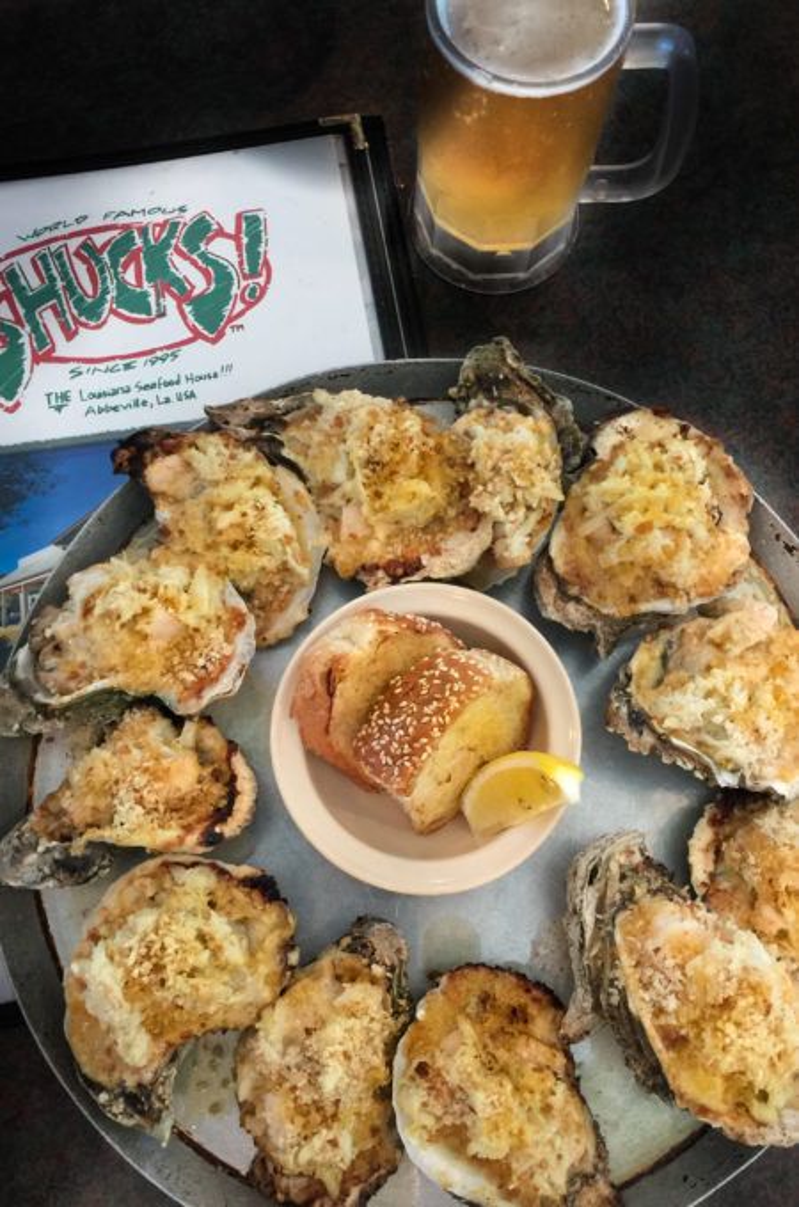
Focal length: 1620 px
Give your best guess for how wide the lemon wedge is.

Looks like 1.0 inches.

What's the minimum gripper opening that fits around the small white plate?

Somewhere near 4.8 inches.

Work out how far the lemon wedge is from the camera's viewpoint.

24.5 inches from the camera.

From the camera, how far is the piece of bread at 443,730?

Somewhere near 24.7 inches.

